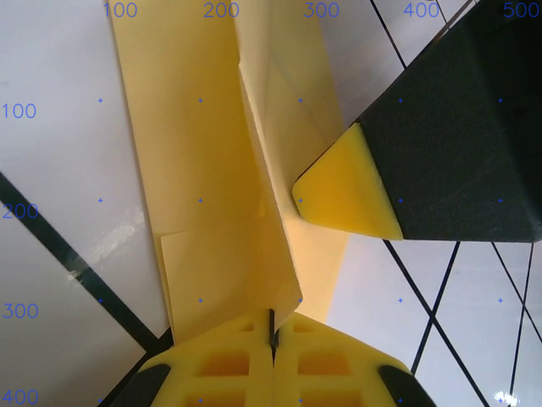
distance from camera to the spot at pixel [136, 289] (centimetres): 8.5
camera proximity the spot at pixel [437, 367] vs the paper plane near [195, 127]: paper plane near [195, 127]
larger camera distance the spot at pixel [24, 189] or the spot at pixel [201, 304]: spot at pixel [201, 304]
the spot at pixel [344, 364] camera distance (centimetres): 6.9
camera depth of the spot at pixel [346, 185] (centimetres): 9.9
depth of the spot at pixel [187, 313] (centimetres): 9.1
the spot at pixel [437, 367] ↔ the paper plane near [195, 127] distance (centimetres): 16.1
